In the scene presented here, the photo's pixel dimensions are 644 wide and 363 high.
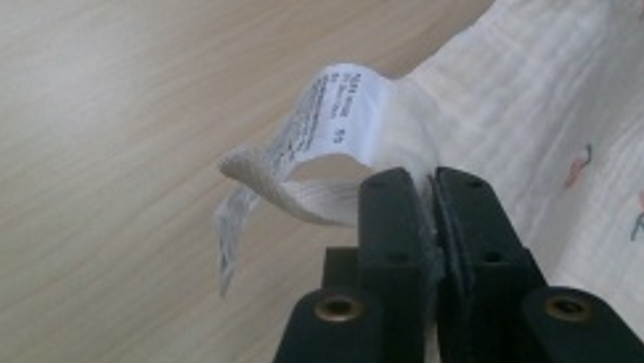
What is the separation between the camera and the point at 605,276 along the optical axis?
0.716ft

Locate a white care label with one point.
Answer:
(335, 120)

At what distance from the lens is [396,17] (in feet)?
1.09

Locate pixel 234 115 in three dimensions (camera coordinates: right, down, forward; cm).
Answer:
(-4.0, -3.1, 27.0)

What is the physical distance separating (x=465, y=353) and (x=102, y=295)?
16.1 cm

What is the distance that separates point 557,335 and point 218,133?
0.697 ft

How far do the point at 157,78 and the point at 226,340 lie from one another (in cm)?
14.3

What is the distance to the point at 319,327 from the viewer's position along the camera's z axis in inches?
2.66

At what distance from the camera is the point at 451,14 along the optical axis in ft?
1.11

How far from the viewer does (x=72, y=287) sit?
0.21 meters

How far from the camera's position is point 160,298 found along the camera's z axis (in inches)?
8.11

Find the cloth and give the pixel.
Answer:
[610,115]

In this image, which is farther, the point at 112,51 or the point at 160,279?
the point at 112,51

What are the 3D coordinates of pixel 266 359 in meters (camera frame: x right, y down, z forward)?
(-0.018, 0.059, 0.193)

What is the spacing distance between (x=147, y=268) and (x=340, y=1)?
20.2 cm

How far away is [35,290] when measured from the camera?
20.6cm

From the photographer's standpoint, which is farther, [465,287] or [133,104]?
[133,104]

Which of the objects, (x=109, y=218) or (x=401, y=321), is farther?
(x=109, y=218)

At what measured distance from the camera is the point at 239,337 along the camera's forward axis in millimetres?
197
